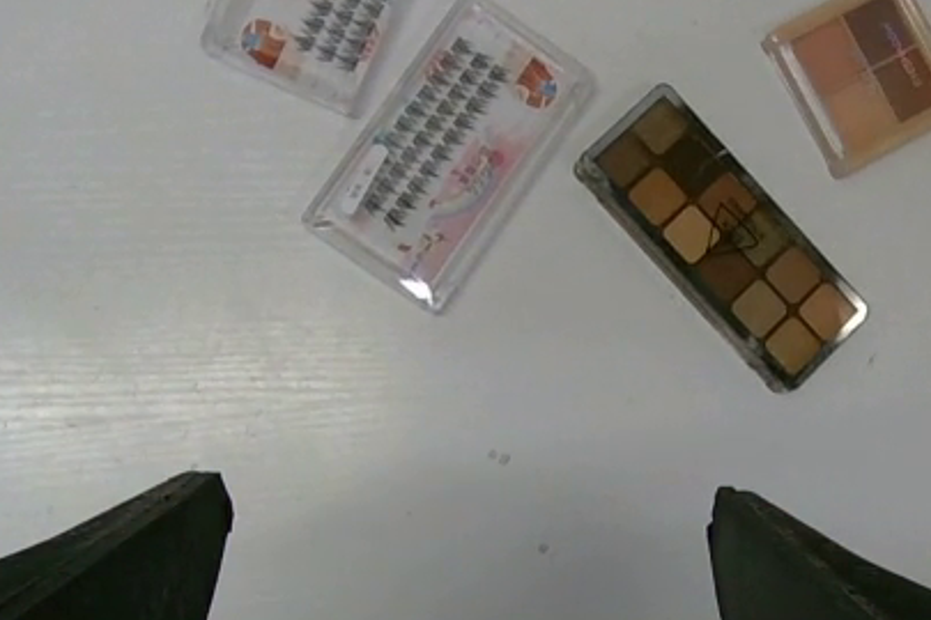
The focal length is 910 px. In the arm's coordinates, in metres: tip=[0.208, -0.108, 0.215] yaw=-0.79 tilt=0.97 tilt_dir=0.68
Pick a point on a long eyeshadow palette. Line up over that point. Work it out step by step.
Long eyeshadow palette: at (674, 187)
Going straight down, the gripper lands at: (404, 483)
Offset right in the image ≈ 0.108 m
Offset up in the image ≈ 0.122 m
Image right, in the arm's axes = (cos(yaw), sin(yaw)) = (cos(-0.79), sin(-0.79)) = (0.704, -0.710)
Image up, in the arm's axes = (-sin(yaw), cos(yaw)) = (0.710, 0.704)
Move = offset right × image right + offset up × image up = 0.108 × (0.704, -0.710) + 0.122 × (0.710, 0.704) = (0.163, 0.009) m
Target = tip + move = (0.208, -0.108) + (0.163, 0.009) = (0.371, -0.099) m
Distance to move = √(0.163² + 0.009²) = 0.163 m
Lined up before moving (within 0.02 m)? 0.163 ≥ 0.02, so no
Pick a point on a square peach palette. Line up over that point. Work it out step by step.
Square peach palette: at (874, 83)
Going straight down, the gripper lands at: (404, 483)
Offset right in the image ≈ 0.198 m
Offset up in the image ≈ 0.173 m
Image right, in the arm's axes = (cos(yaw), sin(yaw)) = (cos(-0.79), sin(-0.79)) = (0.704, -0.710)
Image up, in the arm's axes = (-sin(yaw), cos(yaw)) = (0.710, 0.704)
Move = offset right × image right + offset up × image up = 0.198 × (0.704, -0.710) + 0.173 × (0.710, 0.704) = (0.262, -0.019) m
Target = tip + move = (0.208, -0.108) + (0.262, -0.019) = (0.470, -0.127) m
Distance to move = √(0.262² + (-0.019)²) = 0.263 m
Lined up before moving (within 0.02 m)? 0.263 ≥ 0.02, so no
